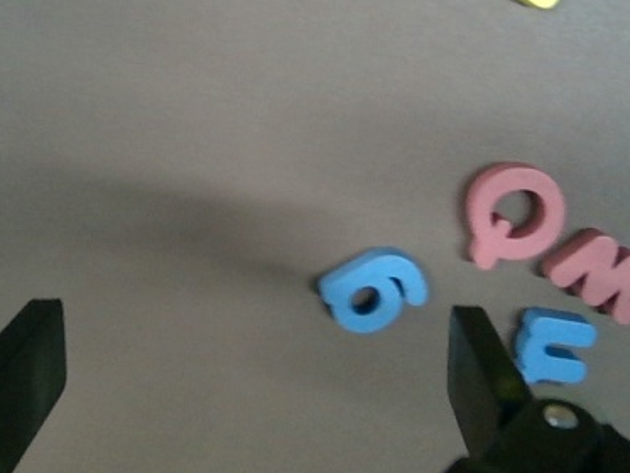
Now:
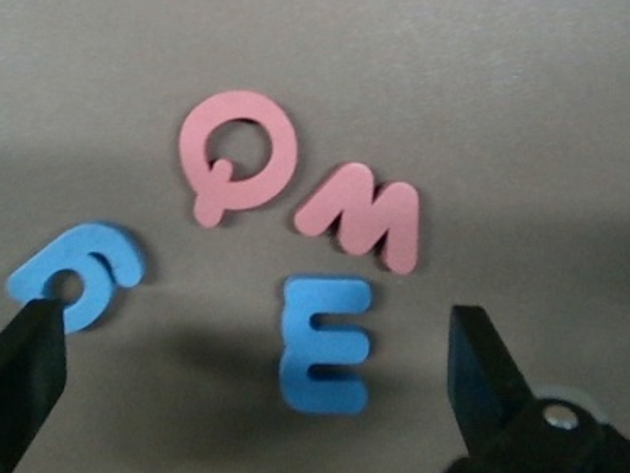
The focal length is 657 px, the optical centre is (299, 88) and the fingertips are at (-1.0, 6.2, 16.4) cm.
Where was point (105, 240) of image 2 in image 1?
[402, 269]
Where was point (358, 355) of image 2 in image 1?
[576, 377]
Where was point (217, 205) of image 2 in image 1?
[493, 254]
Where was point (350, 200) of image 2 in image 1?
[595, 263]
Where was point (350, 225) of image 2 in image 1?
[592, 283]
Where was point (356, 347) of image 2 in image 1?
[576, 371]
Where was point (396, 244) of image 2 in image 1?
[624, 301]
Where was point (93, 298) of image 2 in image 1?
[386, 310]
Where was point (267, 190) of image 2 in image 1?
[534, 248]
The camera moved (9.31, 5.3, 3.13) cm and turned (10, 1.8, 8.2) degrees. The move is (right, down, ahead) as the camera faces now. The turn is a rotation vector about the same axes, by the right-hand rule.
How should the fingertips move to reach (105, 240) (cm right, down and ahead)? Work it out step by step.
Same point in image 1: (402, 269)
Lens distortion: small
Corrected for the turn = (402, 269) rotated by (-10, -1.8, -8.2) degrees = (422, 382)
Disparity in x = 422 - 105 = 317 px
Pixels from centre = 422 - 299 = 123 px
Depth = (focal length × move right - pixels from centre × move ahead) / disparity = (657 × 9.31 - 123 × 3.13) / 317 = (6116.67 - 384.99) / 317 = 5731.68 / 317 = 18.1 cm
Right of the camera = (x - centre x) × depth / focal length = (105 - 299) × 18.1 / 657 = -5.3 cm
Down from the camera = (y - centre y) × depth / focal length = (240 - 88) × 18.1 / 657 = 4.2 cm
Offset = (right, down, depth) - fingertips = (-5.3, 4.2, 18.1) - (-1.0, 6.2, 16.4) = (-4.3, -2.0, 1.7) cm
Would the fingertips close on that exact spot? no
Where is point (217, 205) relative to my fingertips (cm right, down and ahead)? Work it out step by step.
Same point in image 1: (493, 254)
Lens distortion: small
Corrected for the turn = (493, 254) rotated by (-10, -1.8, -8.2) degrees = (512, 350)
Disparity in x = 512 - 217 = 295 px
Pixels from centre = 512 - 299 = 213 px
Depth = (focal length × move right - pixels from centre × move ahead) / disparity = (657 × 9.31 - 213 × 3.13) / 295 = (6116.67 - 666.69) / 295 = 5449.98 / 295 = 18.5 cm
Right of the camera = (x - centre x) × depth / focal length = (217 - 299) × 18.5 / 657 = -2.3 cm
Down from the camera = (y - centre y) × depth / focal length = (205 - 88) × 18.5 / 657 = 3.3 cm
Offset = (right, down, depth) - fingertips = (-2.3, 3.3, 18.5) - (-1.0, 6.2, 16.4) = (-1.3, -2.9, 2.1) cm
Would the fingertips close on that exact spot? no
